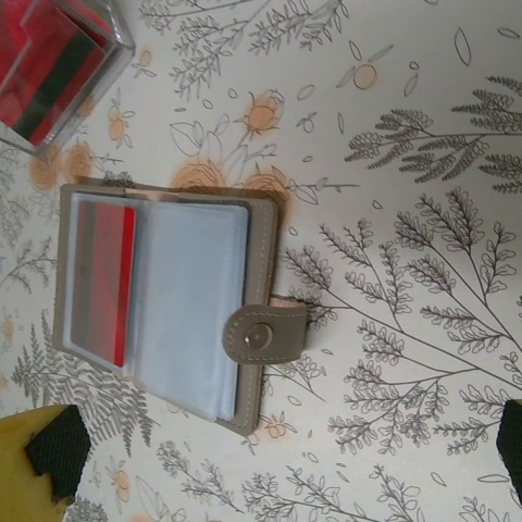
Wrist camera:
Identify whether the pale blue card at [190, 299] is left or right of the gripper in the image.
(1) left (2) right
1
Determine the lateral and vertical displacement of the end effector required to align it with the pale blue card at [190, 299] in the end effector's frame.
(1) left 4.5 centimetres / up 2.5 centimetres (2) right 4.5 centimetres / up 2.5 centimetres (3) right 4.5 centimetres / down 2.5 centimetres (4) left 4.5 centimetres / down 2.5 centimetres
4
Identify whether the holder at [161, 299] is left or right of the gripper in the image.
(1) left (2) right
1
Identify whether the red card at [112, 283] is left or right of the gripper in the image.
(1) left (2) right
1
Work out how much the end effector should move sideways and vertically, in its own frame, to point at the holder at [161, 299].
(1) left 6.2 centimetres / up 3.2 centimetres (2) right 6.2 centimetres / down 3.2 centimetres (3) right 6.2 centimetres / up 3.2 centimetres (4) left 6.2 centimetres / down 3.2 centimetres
4
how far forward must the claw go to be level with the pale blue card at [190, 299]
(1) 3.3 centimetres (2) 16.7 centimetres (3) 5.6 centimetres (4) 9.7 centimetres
4
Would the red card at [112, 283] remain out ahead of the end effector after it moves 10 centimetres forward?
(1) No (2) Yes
2
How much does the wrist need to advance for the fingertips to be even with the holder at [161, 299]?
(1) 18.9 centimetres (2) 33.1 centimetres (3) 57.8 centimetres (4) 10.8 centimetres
4
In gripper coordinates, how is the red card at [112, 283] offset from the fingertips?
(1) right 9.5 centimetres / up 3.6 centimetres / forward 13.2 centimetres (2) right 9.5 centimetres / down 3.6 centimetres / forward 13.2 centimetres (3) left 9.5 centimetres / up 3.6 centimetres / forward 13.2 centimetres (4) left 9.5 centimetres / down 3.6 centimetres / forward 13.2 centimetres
4
